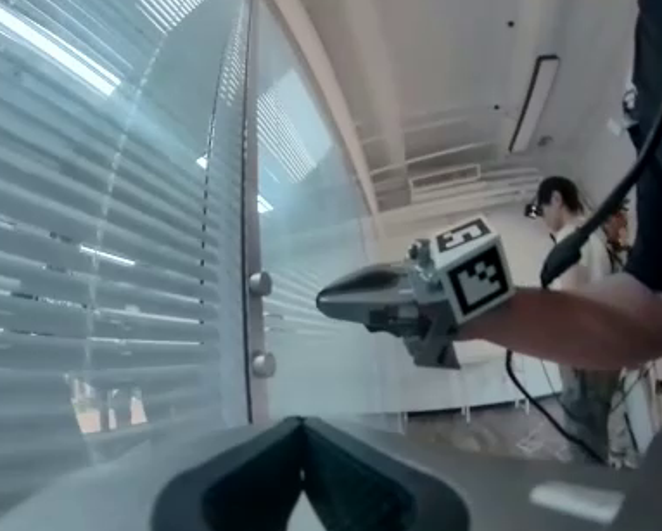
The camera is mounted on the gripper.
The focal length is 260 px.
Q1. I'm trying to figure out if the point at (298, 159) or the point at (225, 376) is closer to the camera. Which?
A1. the point at (225, 376)

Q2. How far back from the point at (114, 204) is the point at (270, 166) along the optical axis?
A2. approx. 11.2 inches

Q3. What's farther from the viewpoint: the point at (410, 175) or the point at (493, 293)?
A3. the point at (410, 175)

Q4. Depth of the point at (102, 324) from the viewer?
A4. approx. 5.2 inches

